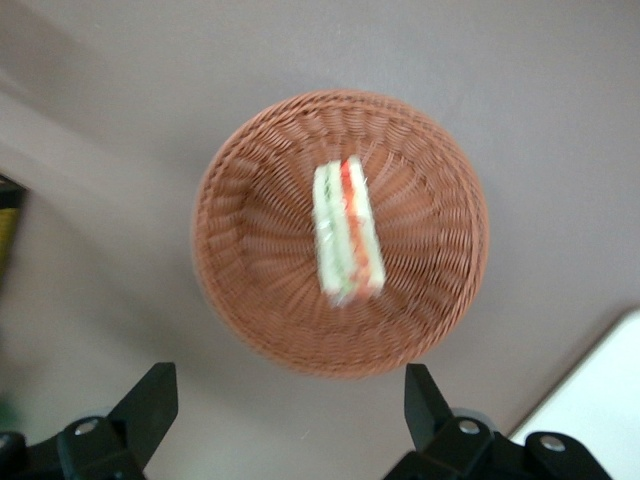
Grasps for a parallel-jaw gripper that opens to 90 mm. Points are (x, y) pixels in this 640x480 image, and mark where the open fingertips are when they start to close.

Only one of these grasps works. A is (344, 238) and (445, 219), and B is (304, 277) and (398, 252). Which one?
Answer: B

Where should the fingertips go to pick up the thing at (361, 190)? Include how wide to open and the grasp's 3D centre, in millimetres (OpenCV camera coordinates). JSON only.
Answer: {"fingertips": [[301, 269], [398, 244]], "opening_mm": 86, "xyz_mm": [22, 10, 333]}

